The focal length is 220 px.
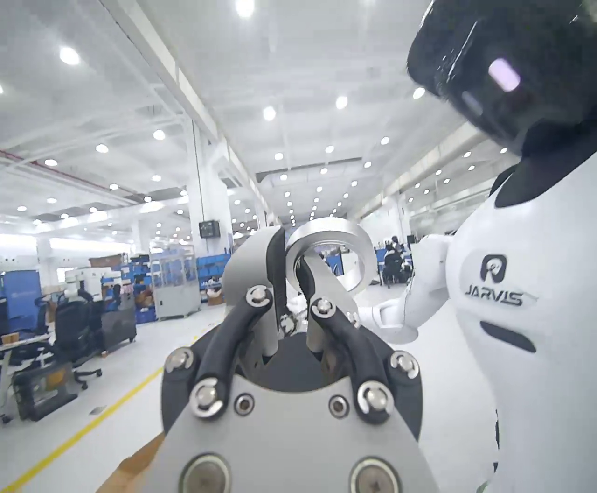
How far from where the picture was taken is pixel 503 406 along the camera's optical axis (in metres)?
0.270

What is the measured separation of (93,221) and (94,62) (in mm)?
5563

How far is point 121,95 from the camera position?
4.256 m

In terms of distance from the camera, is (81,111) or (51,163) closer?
(81,111)

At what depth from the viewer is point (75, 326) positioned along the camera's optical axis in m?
2.566

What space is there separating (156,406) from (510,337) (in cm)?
272.8

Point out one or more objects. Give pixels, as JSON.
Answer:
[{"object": "large polished silver metal ring", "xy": [326, 229]}]

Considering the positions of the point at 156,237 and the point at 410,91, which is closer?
the point at 410,91

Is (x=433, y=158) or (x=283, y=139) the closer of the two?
(x=283, y=139)

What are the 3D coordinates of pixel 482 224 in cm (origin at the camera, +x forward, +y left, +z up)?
(26.6, -23.7, 3.1)

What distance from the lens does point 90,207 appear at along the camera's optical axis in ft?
24.431

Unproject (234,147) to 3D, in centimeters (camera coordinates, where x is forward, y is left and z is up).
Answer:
(644.2, 164.3, 299.3)

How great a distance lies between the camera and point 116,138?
531.7 centimetres

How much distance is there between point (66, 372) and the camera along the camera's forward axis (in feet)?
7.445

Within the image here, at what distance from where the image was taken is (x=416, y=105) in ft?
18.784

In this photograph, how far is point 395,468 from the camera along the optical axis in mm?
49

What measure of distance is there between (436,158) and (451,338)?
7094mm

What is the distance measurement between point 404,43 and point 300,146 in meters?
3.496
